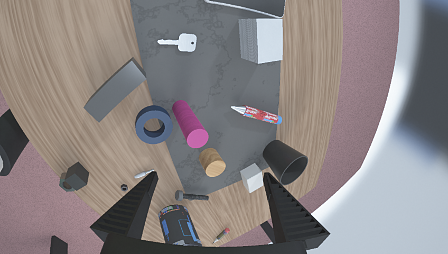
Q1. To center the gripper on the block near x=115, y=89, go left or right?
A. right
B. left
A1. B

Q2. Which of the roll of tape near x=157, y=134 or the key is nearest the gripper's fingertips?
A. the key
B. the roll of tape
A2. B

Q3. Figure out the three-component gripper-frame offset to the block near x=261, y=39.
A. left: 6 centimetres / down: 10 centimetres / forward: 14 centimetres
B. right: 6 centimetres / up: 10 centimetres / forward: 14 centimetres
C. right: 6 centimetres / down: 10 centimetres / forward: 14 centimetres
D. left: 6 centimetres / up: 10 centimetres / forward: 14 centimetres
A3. B

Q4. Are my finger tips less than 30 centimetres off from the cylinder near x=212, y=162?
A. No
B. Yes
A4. B

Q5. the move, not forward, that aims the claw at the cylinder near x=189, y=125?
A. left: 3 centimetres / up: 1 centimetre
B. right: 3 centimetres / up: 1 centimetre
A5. A

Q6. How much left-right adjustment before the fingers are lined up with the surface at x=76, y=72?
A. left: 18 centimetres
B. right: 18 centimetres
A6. A

